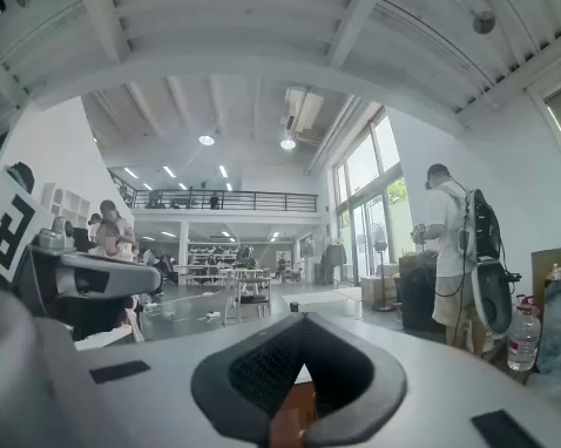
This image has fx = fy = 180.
**What's the distance from my viewpoint to the point at (x=394, y=124)? Reply in plain English.**
I'd estimate 2.60m.

**What's the distance from my viewpoint to the point at (x=343, y=221)? Reply in plain English.**
I'd estimate 5.29m.

**What's the distance from my viewpoint to the point at (x=231, y=89)? Reply in plain English.**
I'd estimate 4.27m.

**What's the distance from my viewpoint to the point at (x=337, y=134)? Reply in plain English.**
I'd estimate 4.63m.

**What's the distance from my viewpoint to the point at (x=385, y=177)? Reply in plain English.**
I'd estimate 3.26m.

**What's the distance from my viewpoint to the point at (x=452, y=119)? Reply in plain English.**
I'd estimate 1.30m.

**Checking: how far is the point at (x=328, y=210) from my camera right now? Reply in plain English.**
5.73m.

